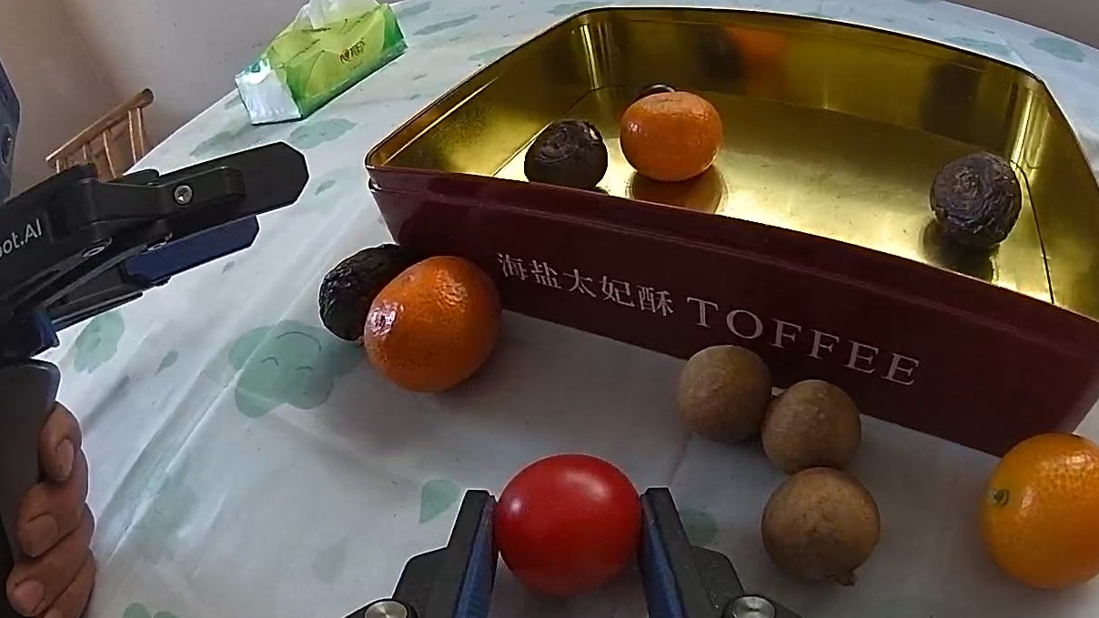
If the gripper drifted off the small dark fruit at column 973, row 191 and ended up over the red tomato at column 569, row 516, which way did it drift, left or right? -> Left.
Numbering the items starting from the image's left edge, which gets number 1, the orange at column 432, row 323 or the small dark fruit at column 973, row 191? -> The orange.
